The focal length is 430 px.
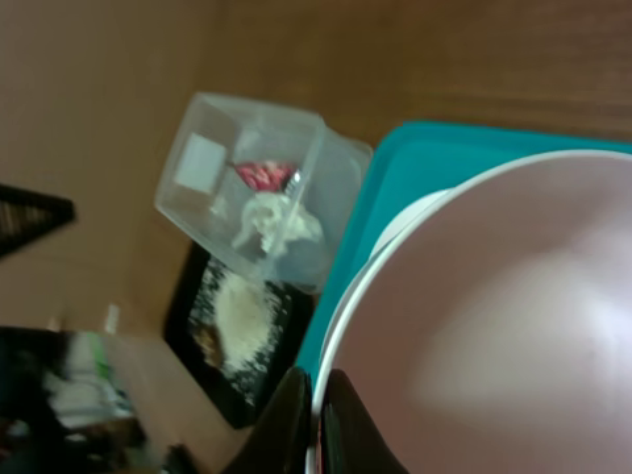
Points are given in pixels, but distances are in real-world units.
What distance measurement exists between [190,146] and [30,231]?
1.291ft

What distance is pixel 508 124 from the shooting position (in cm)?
39.3

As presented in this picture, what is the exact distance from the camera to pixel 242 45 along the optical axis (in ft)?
2.64

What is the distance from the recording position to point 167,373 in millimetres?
723

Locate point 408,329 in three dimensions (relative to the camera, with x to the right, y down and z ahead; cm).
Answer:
(2.9, 2.9, 13.5)

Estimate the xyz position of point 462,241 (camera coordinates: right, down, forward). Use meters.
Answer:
(0.045, 0.001, 0.131)

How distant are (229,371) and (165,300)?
262mm

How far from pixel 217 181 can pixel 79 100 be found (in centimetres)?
35.0

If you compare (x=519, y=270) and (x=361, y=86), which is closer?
(x=519, y=270)

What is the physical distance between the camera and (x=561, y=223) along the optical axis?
0.13 meters

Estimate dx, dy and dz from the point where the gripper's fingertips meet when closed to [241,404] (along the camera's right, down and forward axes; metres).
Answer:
(-0.098, 0.188, 0.470)

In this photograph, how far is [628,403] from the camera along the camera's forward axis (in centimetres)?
13.3

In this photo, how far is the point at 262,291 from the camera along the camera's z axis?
587 millimetres

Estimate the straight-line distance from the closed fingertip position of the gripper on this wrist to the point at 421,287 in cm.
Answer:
5.5

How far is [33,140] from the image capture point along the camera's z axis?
0.78 meters

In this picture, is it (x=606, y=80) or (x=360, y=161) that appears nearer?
(x=606, y=80)

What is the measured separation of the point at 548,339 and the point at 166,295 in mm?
748

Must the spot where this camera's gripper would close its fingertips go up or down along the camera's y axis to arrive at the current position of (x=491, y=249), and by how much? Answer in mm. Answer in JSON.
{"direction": "up", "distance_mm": 31}

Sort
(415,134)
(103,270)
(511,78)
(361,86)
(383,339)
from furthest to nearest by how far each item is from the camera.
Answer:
1. (103,270)
2. (361,86)
3. (415,134)
4. (511,78)
5. (383,339)

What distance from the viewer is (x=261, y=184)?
0.60m

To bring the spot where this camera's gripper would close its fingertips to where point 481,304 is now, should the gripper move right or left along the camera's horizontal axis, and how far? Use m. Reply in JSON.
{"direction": "right", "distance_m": 0.054}

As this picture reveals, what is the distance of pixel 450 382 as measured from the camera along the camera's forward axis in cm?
13.7

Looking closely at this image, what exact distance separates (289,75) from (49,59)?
44.8 cm

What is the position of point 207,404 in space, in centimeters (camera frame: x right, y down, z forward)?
(-15.8, 24.5, 62.2)

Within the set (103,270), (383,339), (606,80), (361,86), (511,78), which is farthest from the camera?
(103,270)

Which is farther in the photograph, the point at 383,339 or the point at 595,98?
the point at 595,98

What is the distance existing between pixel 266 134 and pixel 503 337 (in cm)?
57.7
